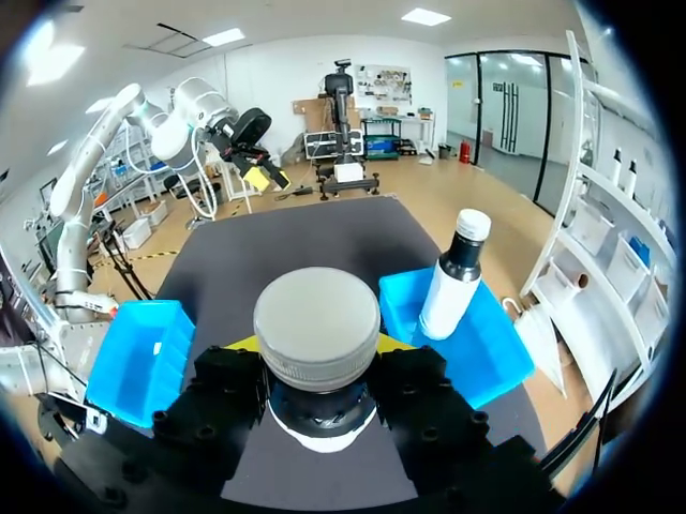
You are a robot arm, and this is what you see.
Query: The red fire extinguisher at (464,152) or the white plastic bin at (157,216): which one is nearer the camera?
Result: The white plastic bin, I think.
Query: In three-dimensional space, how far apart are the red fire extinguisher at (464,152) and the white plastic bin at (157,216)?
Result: Just about 5038 mm.
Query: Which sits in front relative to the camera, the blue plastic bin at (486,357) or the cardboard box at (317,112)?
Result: Pretty sure it's the blue plastic bin.
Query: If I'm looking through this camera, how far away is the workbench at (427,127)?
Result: Somewhere near 3701 mm.
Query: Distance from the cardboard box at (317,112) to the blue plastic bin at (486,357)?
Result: Roughly 3898 mm in a straight line.
